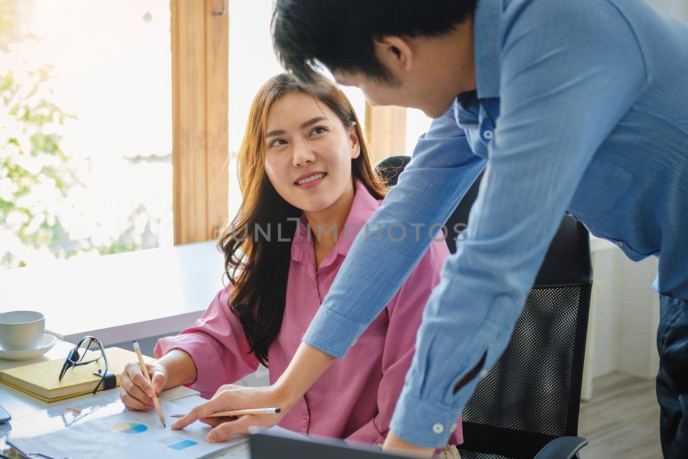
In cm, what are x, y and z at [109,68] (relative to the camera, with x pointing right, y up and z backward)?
(-77, 53, -254)

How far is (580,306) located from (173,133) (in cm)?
171

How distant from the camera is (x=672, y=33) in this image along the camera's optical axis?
33.2 inches

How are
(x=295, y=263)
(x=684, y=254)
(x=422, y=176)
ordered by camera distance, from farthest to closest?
(x=295, y=263), (x=422, y=176), (x=684, y=254)

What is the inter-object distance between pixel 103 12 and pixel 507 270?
2.12m

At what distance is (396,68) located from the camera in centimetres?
86

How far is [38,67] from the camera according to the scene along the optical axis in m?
2.37

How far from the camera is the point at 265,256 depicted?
1.60 m

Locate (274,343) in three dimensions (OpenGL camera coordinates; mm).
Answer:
(-141, -230, -1562)

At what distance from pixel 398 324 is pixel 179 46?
1.61 meters

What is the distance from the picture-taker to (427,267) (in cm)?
144

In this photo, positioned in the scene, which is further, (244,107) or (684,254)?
(244,107)

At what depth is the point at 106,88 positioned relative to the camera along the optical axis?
2.54 m

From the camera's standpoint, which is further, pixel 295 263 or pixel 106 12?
pixel 106 12

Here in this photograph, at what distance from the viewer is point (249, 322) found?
1551mm

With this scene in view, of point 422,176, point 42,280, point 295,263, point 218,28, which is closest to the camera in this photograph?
point 422,176

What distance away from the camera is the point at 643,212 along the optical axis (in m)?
0.91

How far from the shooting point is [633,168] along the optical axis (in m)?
0.86

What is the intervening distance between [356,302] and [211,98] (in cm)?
176

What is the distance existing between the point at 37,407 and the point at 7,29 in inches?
58.1

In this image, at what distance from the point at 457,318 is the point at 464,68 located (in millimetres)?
304

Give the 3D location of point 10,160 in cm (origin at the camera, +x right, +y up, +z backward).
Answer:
(-101, 21, -235)

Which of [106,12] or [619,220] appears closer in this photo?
[619,220]
